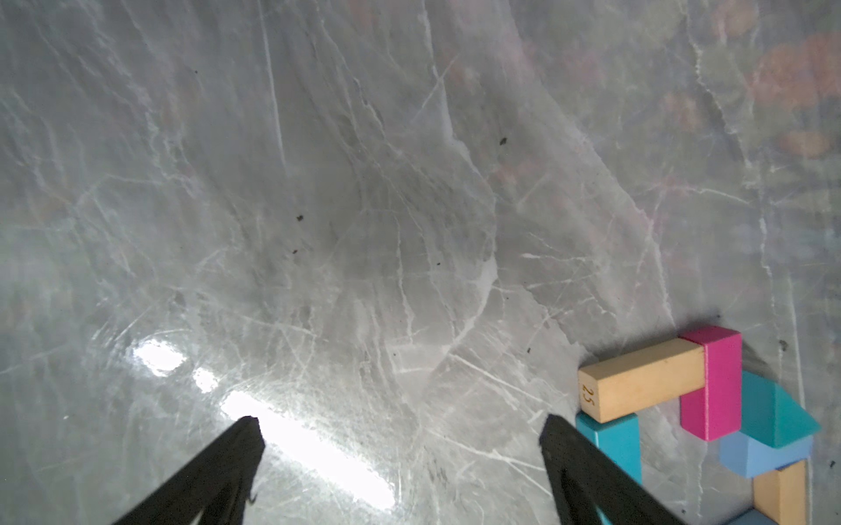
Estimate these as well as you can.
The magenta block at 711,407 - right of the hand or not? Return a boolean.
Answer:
True
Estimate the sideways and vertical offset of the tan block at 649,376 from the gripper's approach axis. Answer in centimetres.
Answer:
13.6cm to the right; 4.1cm down
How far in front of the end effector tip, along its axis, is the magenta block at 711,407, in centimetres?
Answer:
About 6.0cm
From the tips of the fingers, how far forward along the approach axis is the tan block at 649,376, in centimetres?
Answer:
About 5.9cm
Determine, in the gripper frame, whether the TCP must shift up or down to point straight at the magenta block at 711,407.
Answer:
Down
